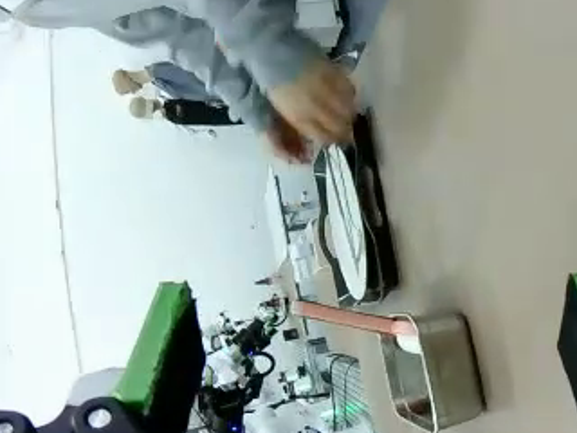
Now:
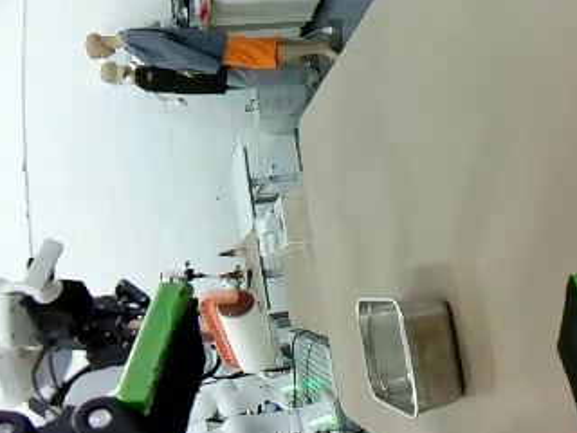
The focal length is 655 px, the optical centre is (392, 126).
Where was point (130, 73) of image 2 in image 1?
[159, 107]
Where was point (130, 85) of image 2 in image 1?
[160, 119]
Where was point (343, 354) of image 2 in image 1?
[368, 373]
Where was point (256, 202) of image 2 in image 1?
[290, 230]
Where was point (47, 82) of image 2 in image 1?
[77, 119]
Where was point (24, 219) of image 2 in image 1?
[59, 257]
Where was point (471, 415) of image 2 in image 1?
[492, 431]
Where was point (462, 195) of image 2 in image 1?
[471, 207]
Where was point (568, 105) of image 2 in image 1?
[564, 106]
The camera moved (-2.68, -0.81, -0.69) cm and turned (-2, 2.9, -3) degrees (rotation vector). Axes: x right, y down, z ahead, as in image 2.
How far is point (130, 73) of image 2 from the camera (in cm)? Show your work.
In image 1: (159, 107)
Lens distortion: too large to triangulate
Depth by eye ≈ 478.4 cm
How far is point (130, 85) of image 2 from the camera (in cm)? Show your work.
In image 1: (160, 119)
Lens distortion: too large to triangulate
Depth by eye ≈ 537.6 cm
